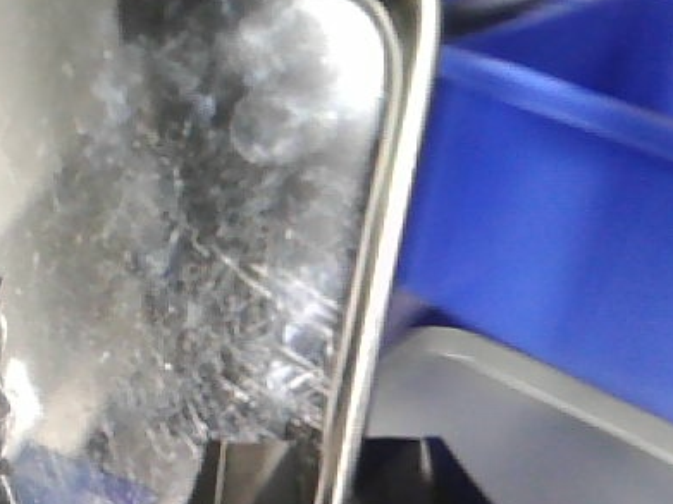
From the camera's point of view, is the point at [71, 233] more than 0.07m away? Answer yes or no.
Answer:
Yes.
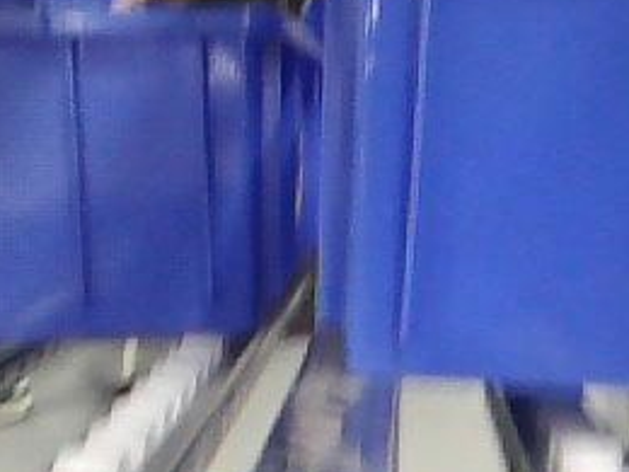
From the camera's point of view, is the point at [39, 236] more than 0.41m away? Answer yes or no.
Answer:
Yes.
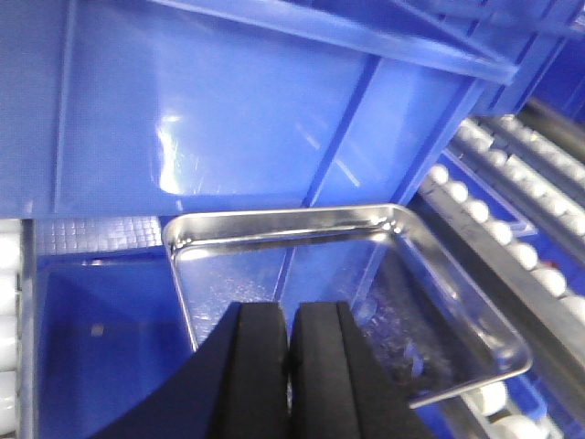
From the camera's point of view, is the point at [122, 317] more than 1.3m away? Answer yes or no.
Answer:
No.
